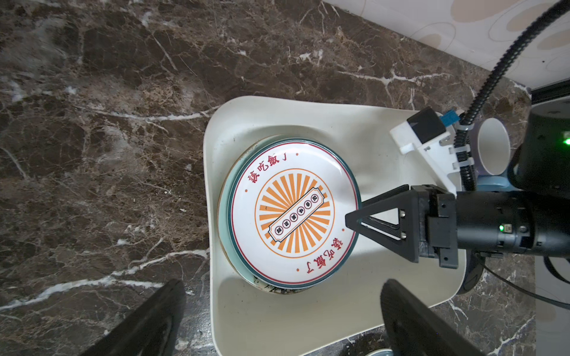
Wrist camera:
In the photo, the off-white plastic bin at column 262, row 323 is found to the left of the gripper.
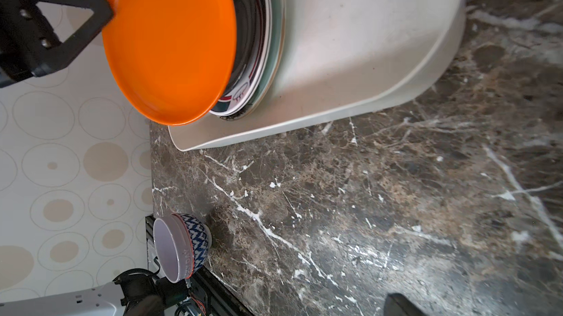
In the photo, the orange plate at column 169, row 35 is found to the left of the gripper.
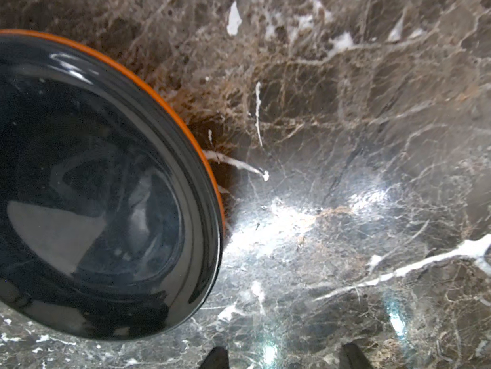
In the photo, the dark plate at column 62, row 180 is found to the left of the gripper.
